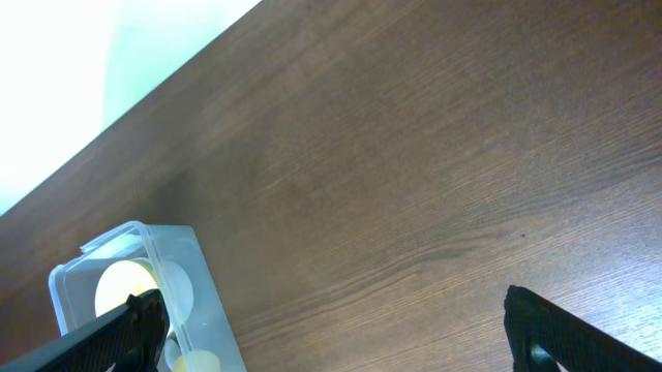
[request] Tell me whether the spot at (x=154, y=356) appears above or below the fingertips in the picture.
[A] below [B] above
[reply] [A] below
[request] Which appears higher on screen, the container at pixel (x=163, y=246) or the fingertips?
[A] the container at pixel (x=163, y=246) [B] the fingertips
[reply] [A] the container at pixel (x=163, y=246)
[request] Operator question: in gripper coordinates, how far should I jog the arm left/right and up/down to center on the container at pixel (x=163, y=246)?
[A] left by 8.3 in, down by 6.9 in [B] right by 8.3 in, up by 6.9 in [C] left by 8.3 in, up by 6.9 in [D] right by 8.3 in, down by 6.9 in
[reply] [A] left by 8.3 in, down by 6.9 in
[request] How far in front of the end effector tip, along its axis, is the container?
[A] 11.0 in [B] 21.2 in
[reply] [A] 11.0 in
